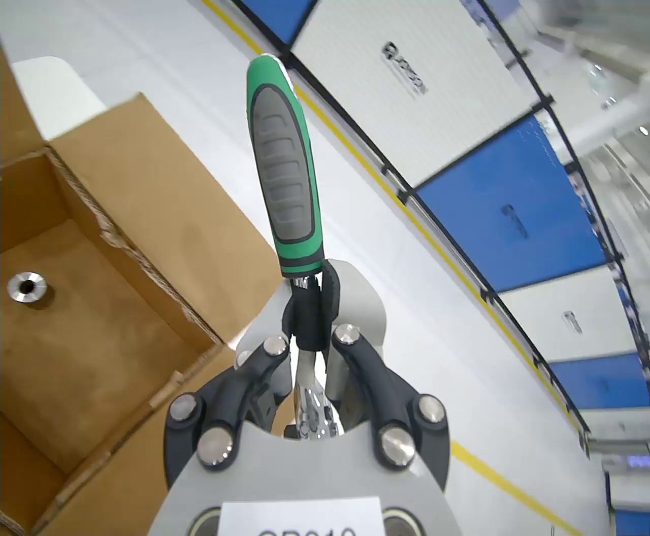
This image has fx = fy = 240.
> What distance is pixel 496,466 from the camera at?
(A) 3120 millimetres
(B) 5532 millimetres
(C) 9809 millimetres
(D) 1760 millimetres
D
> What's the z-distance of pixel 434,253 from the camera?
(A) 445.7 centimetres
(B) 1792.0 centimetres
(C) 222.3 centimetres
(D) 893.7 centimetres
C
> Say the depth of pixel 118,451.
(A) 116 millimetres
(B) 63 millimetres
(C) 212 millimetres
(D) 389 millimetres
C
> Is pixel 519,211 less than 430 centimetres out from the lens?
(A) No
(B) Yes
B
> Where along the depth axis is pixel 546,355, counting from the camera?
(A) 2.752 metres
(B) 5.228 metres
A
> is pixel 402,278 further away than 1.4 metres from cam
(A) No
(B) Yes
B
